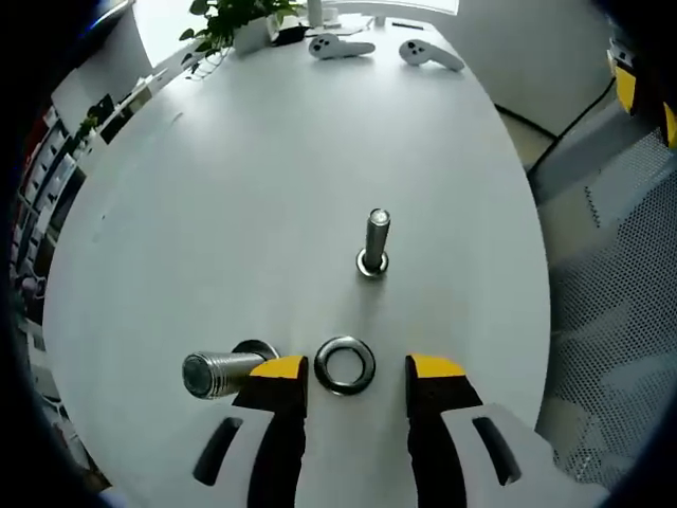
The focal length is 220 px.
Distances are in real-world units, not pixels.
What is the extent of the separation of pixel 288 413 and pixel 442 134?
265mm

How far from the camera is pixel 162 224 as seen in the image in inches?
6.70

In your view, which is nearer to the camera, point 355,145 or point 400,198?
point 400,198

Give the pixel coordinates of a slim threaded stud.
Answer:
[374, 242]

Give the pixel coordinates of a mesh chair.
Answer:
(614,318)

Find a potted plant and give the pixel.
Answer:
(227, 18)

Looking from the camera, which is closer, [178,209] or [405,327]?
[405,327]

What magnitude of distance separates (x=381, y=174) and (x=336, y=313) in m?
0.119

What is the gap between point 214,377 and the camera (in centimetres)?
6.1

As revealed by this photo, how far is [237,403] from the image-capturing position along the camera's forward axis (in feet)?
0.201

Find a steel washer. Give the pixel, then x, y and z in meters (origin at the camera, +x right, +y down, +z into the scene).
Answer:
[346,364], at (-0.004, 0.065, 0.125)

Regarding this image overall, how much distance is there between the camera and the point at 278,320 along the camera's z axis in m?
0.136

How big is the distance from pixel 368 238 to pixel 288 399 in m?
0.078

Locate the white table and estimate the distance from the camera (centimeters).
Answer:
(264, 180), 18.2 centimeters

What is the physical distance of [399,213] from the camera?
16.5 centimetres

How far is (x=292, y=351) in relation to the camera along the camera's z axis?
0.128 meters

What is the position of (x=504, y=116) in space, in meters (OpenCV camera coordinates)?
(1.441, -1.338, 1.458)

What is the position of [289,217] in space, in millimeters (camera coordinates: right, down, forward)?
(-49, -30, 166)

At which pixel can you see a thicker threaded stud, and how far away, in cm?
[217,373], 6.3 cm

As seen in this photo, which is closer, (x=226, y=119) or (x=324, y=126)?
(x=324, y=126)

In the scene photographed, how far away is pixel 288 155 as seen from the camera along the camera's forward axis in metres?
0.194

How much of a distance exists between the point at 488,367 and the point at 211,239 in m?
0.234

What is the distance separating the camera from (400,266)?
14.9cm
